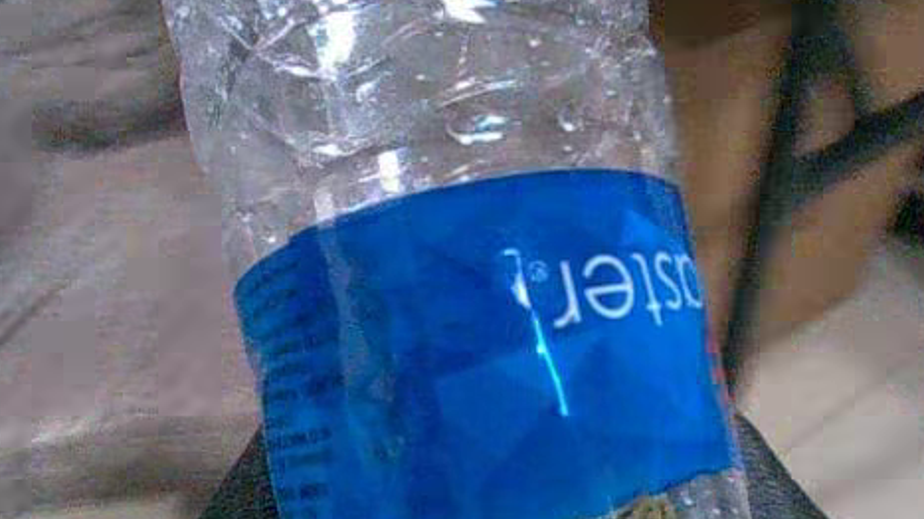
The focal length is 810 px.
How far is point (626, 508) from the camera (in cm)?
6.1
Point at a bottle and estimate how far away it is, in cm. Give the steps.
Pixel: (426, 102)
Opposite edges: (254, 362), (693, 266)
Apparent span = sqrt((693 - 254)**2 + (362 - 266)**2) = 449 px
Actual span ~ 3.8 cm
Distance = focal length * actual span / apparent span = 810 * 3.8 / 449 = 6.9 cm
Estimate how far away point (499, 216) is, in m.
0.060
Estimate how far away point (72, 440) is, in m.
0.518
